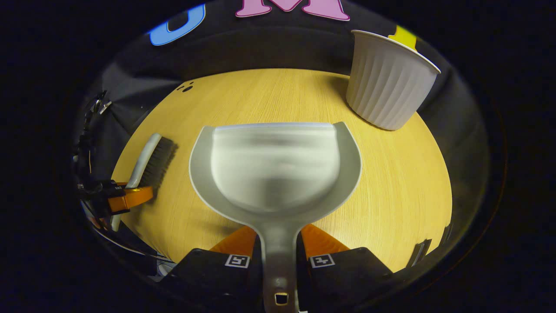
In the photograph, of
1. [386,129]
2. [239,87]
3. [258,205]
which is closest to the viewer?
[258,205]

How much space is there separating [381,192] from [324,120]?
0.584 feet

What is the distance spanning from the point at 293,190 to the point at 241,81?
0.399 meters

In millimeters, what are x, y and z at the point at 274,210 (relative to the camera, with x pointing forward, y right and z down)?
(144, -4, 63)

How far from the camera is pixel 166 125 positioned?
0.283 meters

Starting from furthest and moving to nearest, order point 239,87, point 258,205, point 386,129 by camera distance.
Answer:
point 239,87 → point 386,129 → point 258,205

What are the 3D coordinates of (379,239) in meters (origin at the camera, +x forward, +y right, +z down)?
(0.128, 0.148, 0.132)

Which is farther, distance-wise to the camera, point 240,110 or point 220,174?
point 240,110

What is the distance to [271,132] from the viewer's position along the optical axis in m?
0.176

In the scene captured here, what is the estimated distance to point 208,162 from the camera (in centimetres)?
16.3

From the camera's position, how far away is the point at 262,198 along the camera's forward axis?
152 millimetres

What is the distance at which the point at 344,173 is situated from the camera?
14.8 centimetres

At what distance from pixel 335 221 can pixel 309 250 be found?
0.319ft

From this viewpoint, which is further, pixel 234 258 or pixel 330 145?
pixel 330 145

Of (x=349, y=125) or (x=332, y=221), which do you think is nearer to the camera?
(x=332, y=221)

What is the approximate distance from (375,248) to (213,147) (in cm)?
28.9

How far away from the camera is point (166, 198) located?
17.8 centimetres

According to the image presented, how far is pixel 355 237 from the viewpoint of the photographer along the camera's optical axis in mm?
138

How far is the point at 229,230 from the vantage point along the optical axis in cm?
15.7

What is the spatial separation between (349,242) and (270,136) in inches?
7.62

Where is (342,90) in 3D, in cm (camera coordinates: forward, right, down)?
(31.3, 17.7, -22.1)

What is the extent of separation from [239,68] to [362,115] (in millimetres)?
479

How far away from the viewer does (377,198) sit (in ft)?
0.534
